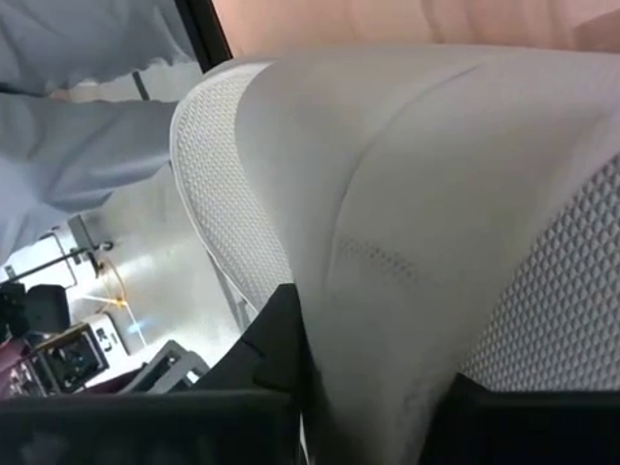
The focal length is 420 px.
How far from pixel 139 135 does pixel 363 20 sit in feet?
1.95

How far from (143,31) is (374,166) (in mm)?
733

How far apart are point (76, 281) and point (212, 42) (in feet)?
12.55

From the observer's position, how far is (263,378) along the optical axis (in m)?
0.06

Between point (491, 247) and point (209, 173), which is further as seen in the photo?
point (209, 173)

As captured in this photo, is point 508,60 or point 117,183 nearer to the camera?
point 508,60

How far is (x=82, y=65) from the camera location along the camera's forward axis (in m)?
0.58

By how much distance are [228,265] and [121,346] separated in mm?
3542

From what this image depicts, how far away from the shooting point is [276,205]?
103 millimetres

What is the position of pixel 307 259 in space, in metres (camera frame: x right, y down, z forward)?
(-0.001, 0.005, 0.087)

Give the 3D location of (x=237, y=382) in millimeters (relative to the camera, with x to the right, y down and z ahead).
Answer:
(-11, 22, 60)

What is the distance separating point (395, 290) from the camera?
0.214ft

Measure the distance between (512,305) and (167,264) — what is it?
2437mm

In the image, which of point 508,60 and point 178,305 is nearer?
point 508,60

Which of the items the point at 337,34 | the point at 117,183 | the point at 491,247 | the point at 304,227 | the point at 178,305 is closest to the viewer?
the point at 491,247

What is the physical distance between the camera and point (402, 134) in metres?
0.07

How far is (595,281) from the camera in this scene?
0.07 metres

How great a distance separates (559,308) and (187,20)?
0.14 metres

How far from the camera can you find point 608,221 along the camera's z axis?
6.6 centimetres

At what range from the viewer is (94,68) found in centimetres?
60.4

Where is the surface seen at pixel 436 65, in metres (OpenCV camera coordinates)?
(0.023, -0.031, 0.079)

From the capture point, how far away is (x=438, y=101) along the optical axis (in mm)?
72

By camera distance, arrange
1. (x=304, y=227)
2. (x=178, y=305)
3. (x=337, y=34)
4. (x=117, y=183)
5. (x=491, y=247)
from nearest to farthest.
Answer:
(x=491, y=247) < (x=304, y=227) < (x=337, y=34) < (x=117, y=183) < (x=178, y=305)
